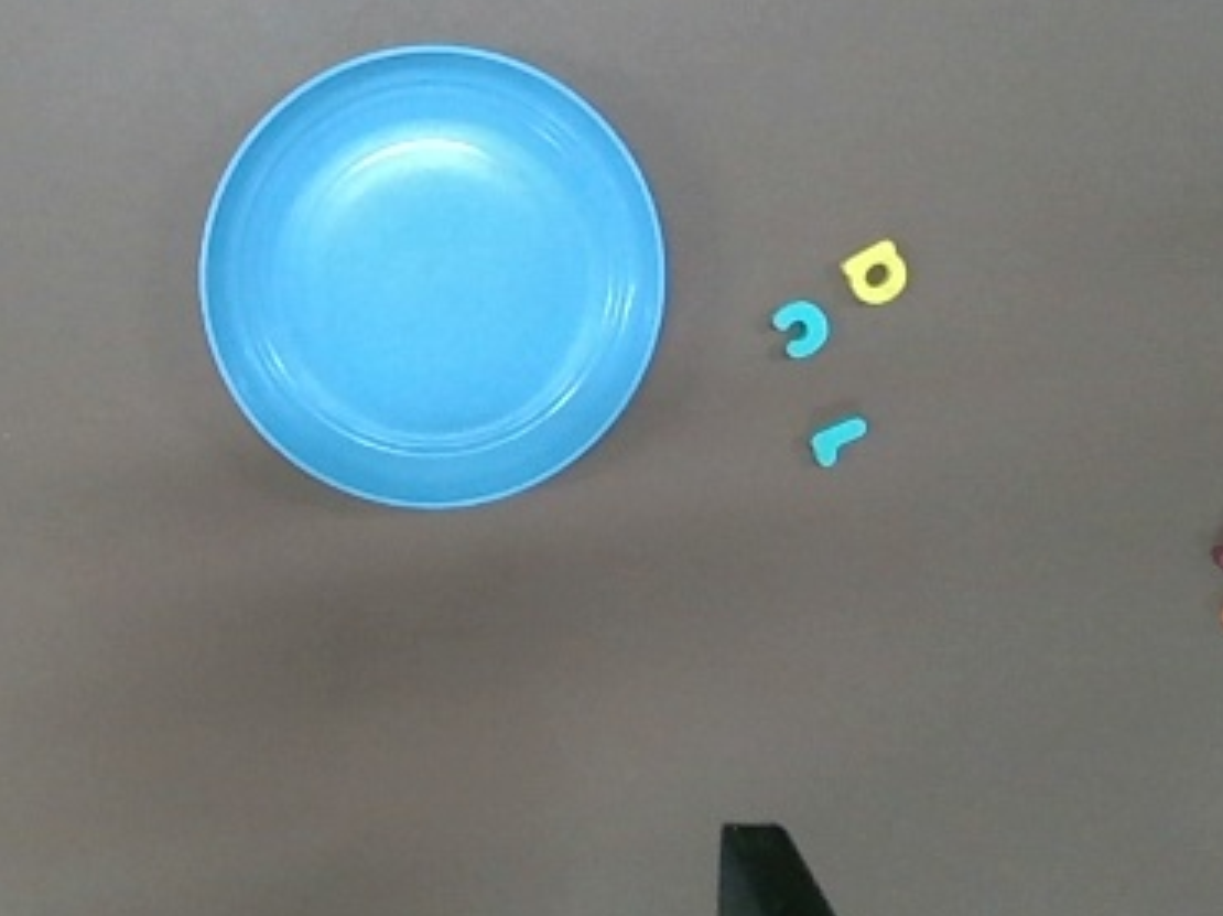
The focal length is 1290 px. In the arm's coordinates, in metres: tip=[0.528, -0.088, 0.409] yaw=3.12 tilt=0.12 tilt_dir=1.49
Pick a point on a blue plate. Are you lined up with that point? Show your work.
Blue plate: at (434, 256)
Going straight down, the gripper lands at: (409, 316)
Error right in the picture ≈ 0.011 m
Error up in the picture ≈ 0.026 m
Picture right, in the arm's axes = (cos(yaw), sin(yaw)) = (cos(3.12), sin(3.12)) = (-1.000, 0.022)
Picture up, in the arm's axes = (-sin(yaw), cos(yaw)) = (-0.022, -1.000)
Move = error right × picture right + error up × picture up = 0.011 × (-1.000, 0.022) + 0.026 × (-0.022, -1.000) = (-0.012, -0.026) m
Goal = tip + move = (0.528, -0.088) + (-0.012, -0.026) = (0.516, -0.114) m
Length of the move = √((-0.012)² + (-0.026)²) = 0.029 m
Lined up (within 0.02 m)? 0.029 ≥ 0.02, so no
